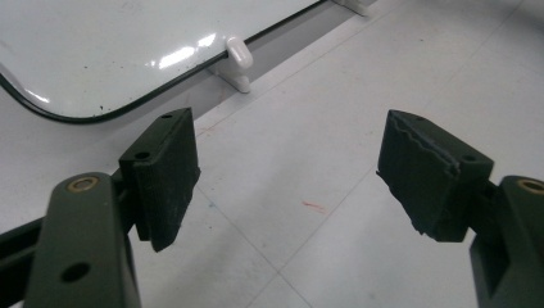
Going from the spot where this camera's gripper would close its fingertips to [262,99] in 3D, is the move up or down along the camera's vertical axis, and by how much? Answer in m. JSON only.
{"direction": "up", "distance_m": 0.036}

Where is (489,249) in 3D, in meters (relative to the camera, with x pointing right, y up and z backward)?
(0.054, -0.024, -0.068)

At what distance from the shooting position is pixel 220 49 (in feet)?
0.582

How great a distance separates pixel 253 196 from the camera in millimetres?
161

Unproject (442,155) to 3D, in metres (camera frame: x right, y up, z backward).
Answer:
(0.048, 0.000, -0.078)

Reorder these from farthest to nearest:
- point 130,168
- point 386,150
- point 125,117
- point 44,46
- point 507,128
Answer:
point 507,128 > point 125,117 > point 44,46 > point 386,150 > point 130,168

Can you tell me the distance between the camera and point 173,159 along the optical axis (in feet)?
0.289

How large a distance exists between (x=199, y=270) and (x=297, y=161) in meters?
0.085

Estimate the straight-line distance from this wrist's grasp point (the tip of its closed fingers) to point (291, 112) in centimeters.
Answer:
9.7

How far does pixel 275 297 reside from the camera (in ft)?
0.440

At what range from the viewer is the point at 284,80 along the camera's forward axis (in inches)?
8.61

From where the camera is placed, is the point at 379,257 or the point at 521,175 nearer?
the point at 379,257

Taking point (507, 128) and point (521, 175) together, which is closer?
point (521, 175)

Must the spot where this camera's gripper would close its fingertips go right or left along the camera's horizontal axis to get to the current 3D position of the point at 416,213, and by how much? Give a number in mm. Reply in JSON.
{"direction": "right", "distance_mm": 42}

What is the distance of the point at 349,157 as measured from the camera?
18.6 cm

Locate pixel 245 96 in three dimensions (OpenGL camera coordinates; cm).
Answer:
(-1.9, 4.2, -20.4)

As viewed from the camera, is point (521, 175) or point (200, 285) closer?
point (200, 285)

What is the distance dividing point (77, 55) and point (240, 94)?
0.100 m

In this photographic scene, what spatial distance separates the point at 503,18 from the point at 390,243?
0.338 m

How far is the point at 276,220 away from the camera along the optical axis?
155 mm

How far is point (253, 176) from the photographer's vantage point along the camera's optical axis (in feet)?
0.554

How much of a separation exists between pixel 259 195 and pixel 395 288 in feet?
0.283

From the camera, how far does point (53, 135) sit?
0.167 m

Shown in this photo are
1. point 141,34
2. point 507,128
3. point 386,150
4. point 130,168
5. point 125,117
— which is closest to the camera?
point 130,168

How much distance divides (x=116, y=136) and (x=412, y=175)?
165 millimetres

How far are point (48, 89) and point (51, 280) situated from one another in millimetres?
115

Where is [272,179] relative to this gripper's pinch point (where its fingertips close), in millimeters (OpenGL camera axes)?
(-4, -20, -62)
